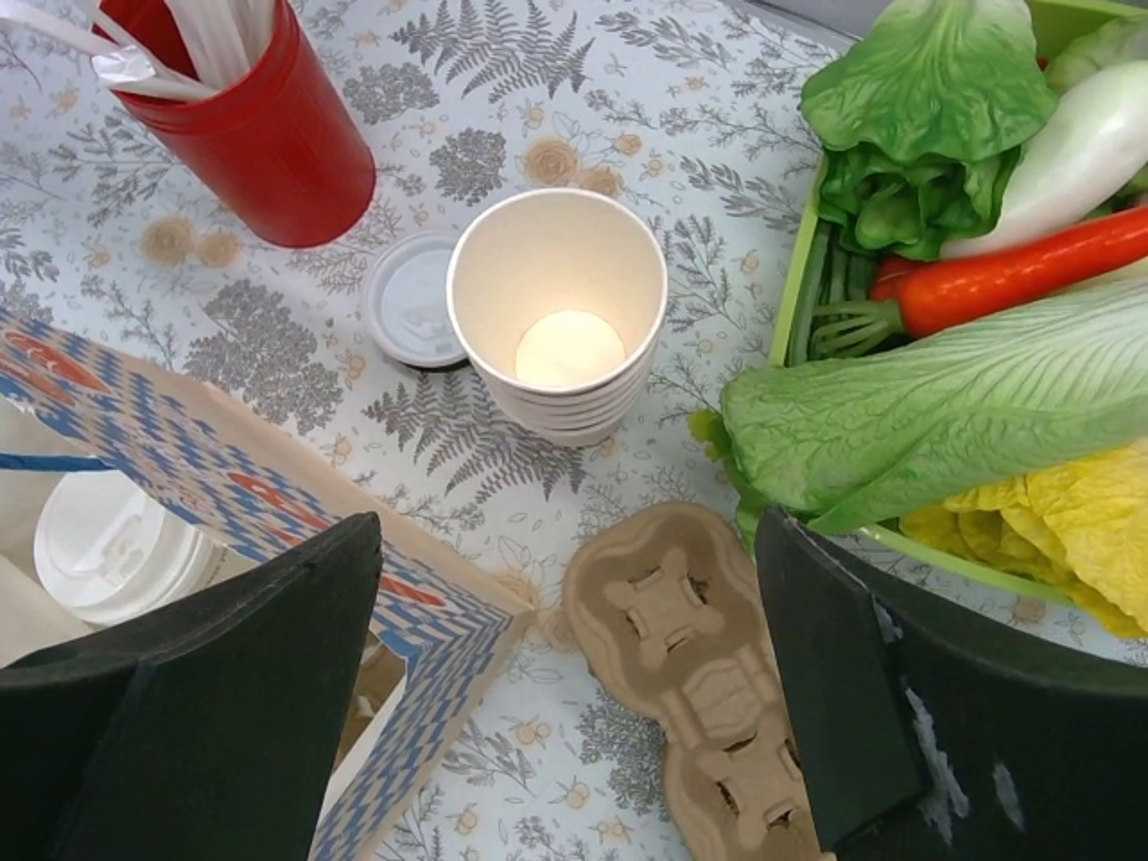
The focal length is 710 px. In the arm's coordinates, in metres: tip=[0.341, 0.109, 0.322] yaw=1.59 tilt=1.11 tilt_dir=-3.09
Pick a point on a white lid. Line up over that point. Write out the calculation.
White lid: at (404, 286)
Spot straight below the gripper: (598, 581)
Gap right in the picture ≈ -0.128 m
Gap up in the picture ≈ 0.192 m
Picture right, in the arm's axes = (cos(yaw), sin(yaw)) = (cos(1.59), sin(1.59)) = (-0.019, 1.000)
Picture up, in the arm's axes = (-sin(yaw), cos(yaw)) = (-1.000, -0.019)
Move = gap right × picture right + gap up × picture up = -0.128 × (-0.019, 1.000) + 0.192 × (-1.000, -0.019) = (-0.190, -0.132) m
Goal = tip + move = (0.341, 0.109) + (-0.190, -0.132) = (0.151, -0.023) m
Length of the move = √((-0.190)² + (-0.132)²) = 0.231 m
Lined up before moving (within 0.02 m)? 0.231 ≥ 0.02, so no
